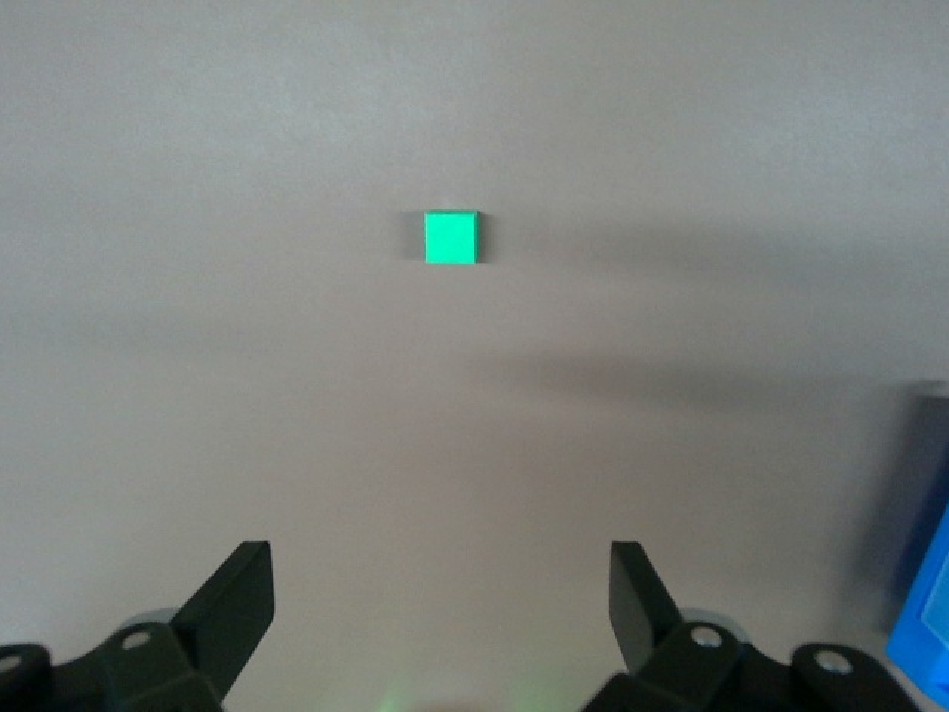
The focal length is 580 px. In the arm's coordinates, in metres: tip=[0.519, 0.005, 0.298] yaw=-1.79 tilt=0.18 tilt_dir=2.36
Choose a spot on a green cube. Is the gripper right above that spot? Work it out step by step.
Green cube: at (450, 229)
Going straight down, the gripper lands at: (501, 352)
Offset right in the image ≈ -0.032 m
Offset up in the image ≈ 0.095 m
Image right, in the arm's axes = (cos(yaw), sin(yaw)) = (cos(-1.79), sin(-1.79)) = (-0.217, -0.976)
Image up, in the arm's axes = (-sin(yaw), cos(yaw)) = (0.976, -0.217)
Move = offset right × image right + offset up × image up = -0.032 × (-0.217, -0.976) + 0.095 × (0.976, -0.217) = (0.100, 0.011) m
New position = tip + move = (0.519, 0.005) + (0.100, 0.011) = (0.619, 0.016) m
Distance to move = √(0.100² + 0.011²) = 0.101 m
Lined up (within 0.02 m)? 0.101 ≥ 0.02, so no
